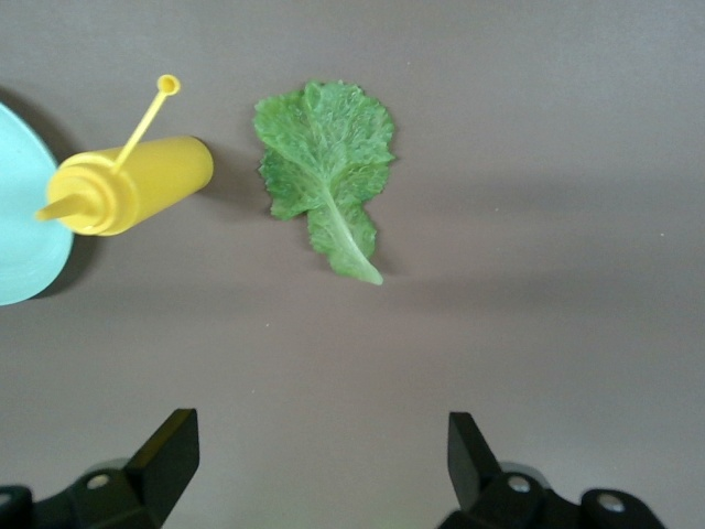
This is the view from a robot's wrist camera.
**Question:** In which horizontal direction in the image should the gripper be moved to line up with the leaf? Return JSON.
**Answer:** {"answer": "left"}

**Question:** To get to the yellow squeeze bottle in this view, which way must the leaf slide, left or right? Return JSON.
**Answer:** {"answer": "left"}

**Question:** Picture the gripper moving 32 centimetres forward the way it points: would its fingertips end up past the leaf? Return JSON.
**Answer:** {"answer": true}

